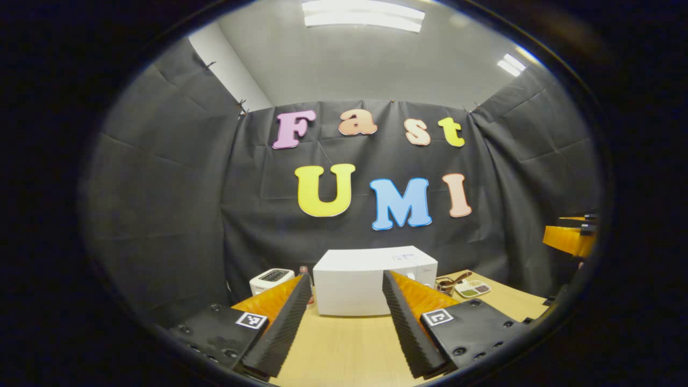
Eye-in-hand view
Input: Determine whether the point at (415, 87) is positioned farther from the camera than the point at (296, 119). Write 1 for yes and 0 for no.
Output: 1
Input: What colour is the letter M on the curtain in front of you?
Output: Blue.
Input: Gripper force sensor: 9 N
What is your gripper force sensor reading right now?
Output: My gripper force sensor reads 9 N.
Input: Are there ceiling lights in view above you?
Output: Yes, there are.
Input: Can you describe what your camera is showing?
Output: My gripper's two jaws reach over a wooden table towards a white box-shaped appliance, with colourful letters spelling "Fast UMI" on a black curtain behind it.
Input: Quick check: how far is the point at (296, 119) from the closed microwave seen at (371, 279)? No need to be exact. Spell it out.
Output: One thousand two hundred thirty-two millimetres
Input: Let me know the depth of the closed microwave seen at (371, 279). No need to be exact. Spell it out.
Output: Five hundred nine millimetres
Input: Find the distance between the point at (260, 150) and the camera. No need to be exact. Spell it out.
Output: One thousand thirty-nine millimetres
